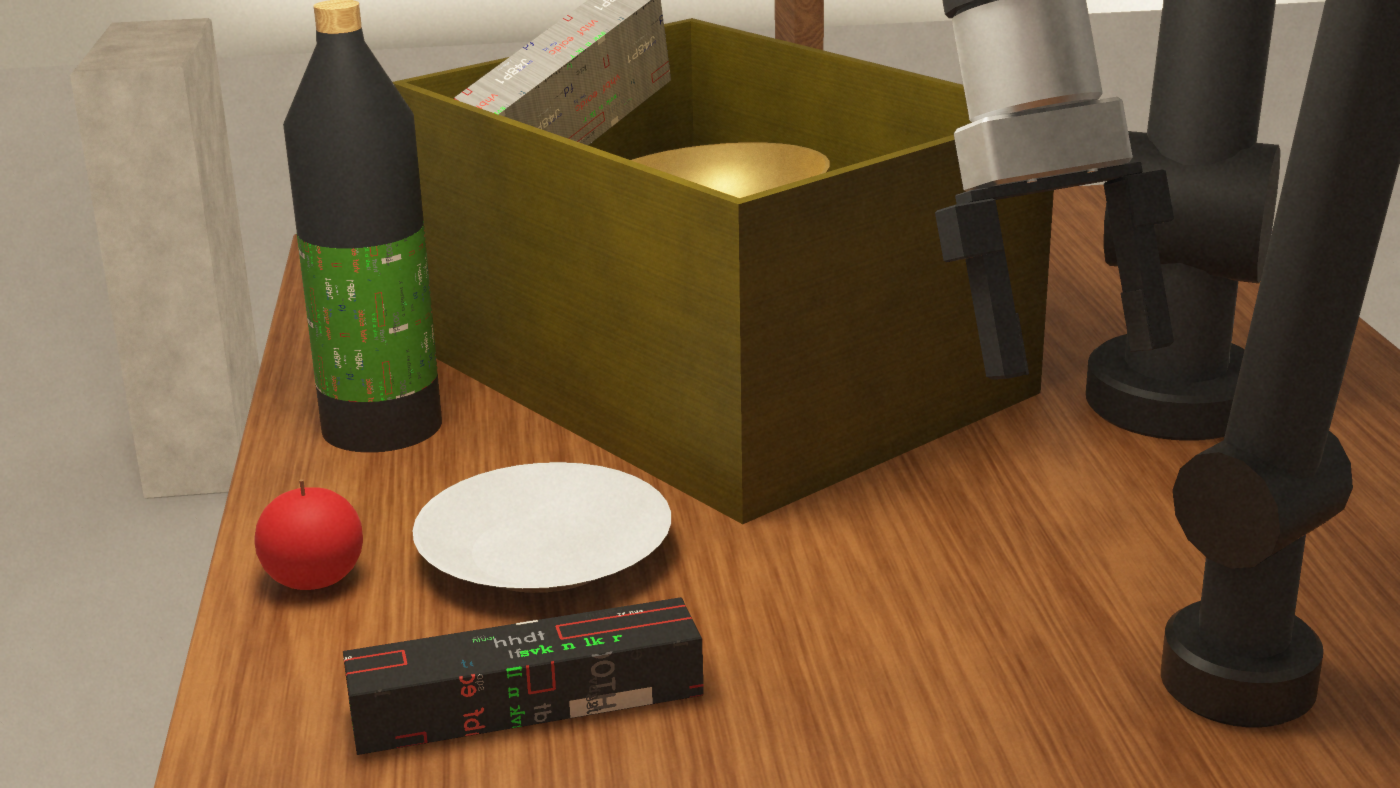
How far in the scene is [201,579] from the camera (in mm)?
2607

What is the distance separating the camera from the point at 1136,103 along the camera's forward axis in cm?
482.3

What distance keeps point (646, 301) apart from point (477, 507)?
175mm

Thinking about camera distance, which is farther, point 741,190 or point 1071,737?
point 741,190

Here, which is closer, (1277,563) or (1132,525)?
(1277,563)

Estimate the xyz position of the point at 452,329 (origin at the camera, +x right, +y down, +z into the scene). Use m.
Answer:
(-0.193, -0.050, 1.374)

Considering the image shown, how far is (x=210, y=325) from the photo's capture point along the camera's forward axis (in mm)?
2730

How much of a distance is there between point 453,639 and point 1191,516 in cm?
40.0

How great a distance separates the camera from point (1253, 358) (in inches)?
34.39

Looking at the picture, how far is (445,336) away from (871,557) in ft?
1.447

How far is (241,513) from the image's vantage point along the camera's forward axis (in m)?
1.179

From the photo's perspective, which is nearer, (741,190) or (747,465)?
(747,465)

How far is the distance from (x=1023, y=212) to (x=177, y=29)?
1.919 metres

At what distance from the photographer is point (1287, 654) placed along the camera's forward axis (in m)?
0.937

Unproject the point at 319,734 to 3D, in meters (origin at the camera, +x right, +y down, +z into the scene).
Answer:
(-0.206, 0.184, 0.950)

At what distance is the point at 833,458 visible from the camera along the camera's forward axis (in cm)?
119.0

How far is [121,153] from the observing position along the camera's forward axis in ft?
8.536

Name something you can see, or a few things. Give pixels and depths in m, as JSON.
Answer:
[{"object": "plate", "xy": [542, 526], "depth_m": 1.145}, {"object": "bottle", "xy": [361, 243], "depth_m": 1.192}]
